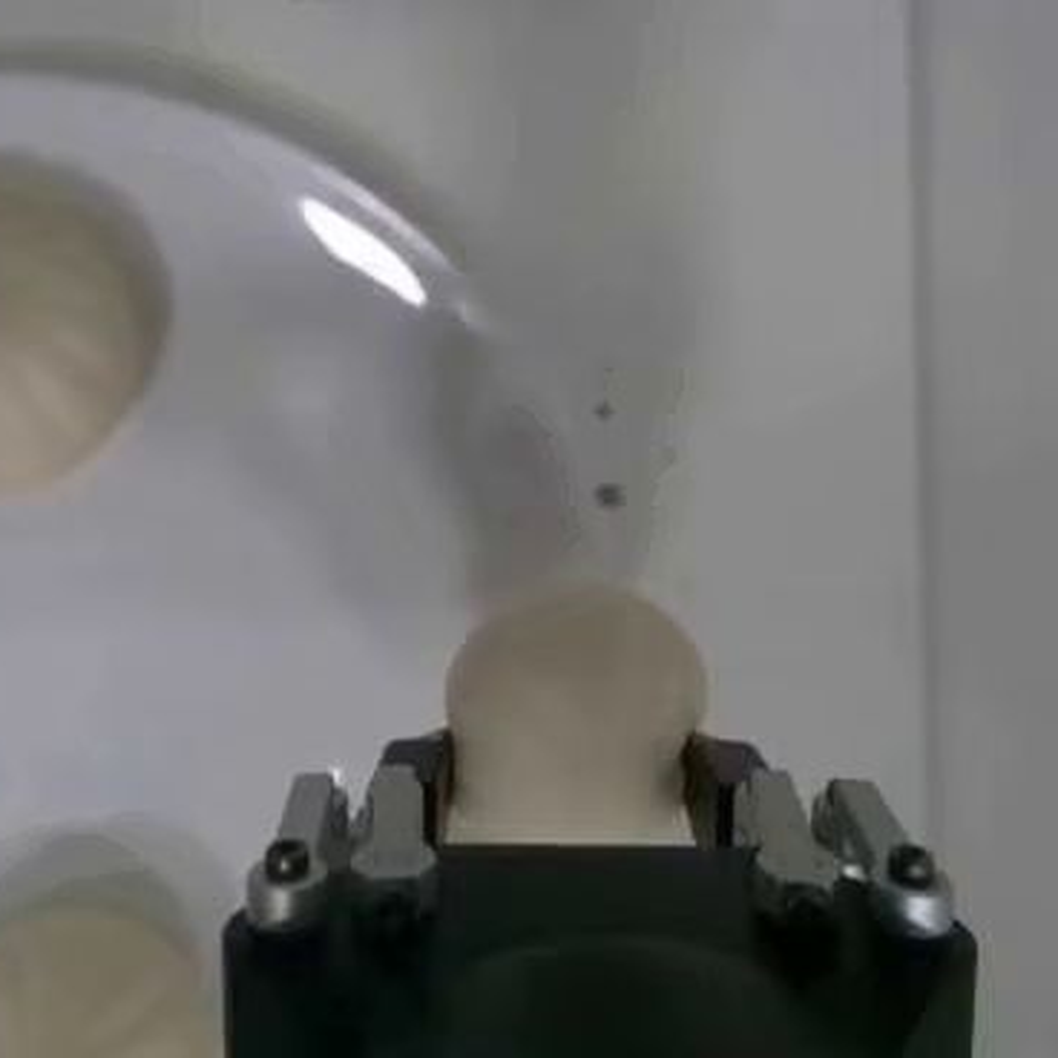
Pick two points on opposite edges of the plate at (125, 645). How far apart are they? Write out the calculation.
True span ≈ 24.9 cm
Opposite edges: (94, 81), (94, 872)
Span in pixels = 872 − 81 = 791 px
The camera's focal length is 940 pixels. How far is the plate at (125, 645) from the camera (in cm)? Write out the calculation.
Distance = focal length × true span / span in pixels = 940 × 24.9 / 791 = 29.6 cm
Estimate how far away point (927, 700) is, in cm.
42.0
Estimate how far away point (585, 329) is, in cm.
36.6
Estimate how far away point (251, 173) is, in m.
0.318
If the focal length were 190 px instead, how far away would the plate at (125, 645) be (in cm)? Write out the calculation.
Distance = focal length × true span / span in pixels = 190 × 24.9 / 791 = 6.0 cm
